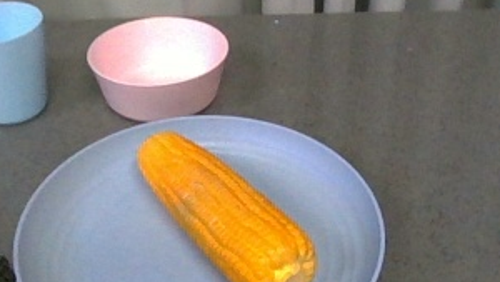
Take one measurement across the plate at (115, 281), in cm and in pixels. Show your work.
Real span: about 21.8 cm
Edges: (14, 250), (384, 250)
Apparent span = 384 - 14 = 370 px
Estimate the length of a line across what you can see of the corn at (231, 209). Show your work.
Real span: about 4.8 cm
Edges: (197, 244), (253, 187)
Apparent span = sqrt((253 - 197)^2 + (244 - 187)^2) = 80 px
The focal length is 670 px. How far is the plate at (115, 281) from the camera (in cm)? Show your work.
Distance = focal length * real span / apparent span = 670 * 21.8 / 370 = 39.5 cm
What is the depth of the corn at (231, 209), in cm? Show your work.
Distance = focal length * real span / apparent span = 670 * 4.8 / 80 = 40.2 cm
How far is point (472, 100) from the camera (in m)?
0.58
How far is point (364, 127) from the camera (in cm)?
54.6
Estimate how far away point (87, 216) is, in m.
0.44
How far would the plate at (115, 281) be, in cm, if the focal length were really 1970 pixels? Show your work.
Distance = focal length * real span / apparent span = 1970 * 21.8 / 370 = 116.1 cm
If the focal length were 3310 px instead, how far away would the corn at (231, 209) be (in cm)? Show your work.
Distance = focal length * real span / apparent span = 3310 * 4.8 / 80 = 198.6 cm
